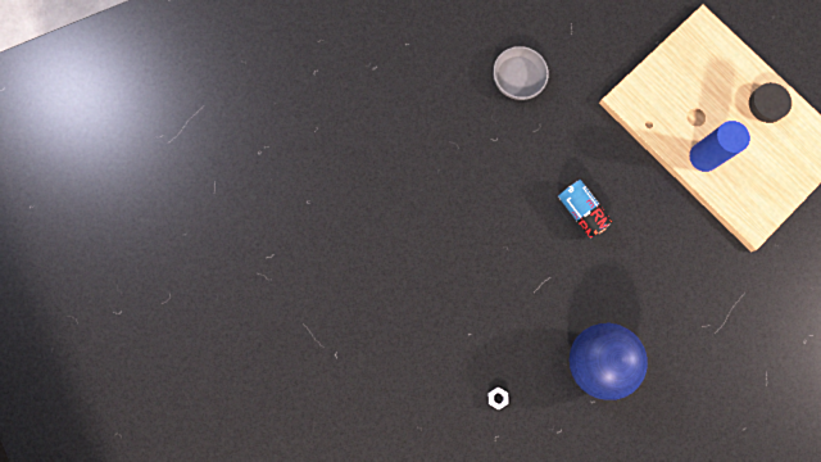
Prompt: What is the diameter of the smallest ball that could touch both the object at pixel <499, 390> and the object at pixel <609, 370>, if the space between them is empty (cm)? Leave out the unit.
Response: 5.9

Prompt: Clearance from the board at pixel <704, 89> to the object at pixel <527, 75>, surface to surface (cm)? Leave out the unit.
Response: 5.6

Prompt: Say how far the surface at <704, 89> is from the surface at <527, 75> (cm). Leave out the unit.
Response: 17.4

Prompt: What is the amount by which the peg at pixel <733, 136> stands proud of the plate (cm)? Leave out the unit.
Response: 6.3

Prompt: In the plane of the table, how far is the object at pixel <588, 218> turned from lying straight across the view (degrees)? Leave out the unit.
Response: 54

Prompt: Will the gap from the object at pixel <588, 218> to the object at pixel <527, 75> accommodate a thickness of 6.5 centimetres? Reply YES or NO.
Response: YES

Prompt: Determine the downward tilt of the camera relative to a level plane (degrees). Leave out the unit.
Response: 78

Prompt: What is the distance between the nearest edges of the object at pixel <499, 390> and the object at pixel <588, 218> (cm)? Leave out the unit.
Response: 16.3

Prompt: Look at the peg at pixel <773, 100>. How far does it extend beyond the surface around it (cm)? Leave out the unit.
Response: 1.1

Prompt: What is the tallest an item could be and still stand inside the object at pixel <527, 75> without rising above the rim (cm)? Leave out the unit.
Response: 1.1

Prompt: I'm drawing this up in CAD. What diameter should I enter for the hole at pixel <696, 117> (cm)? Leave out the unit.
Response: 1.9

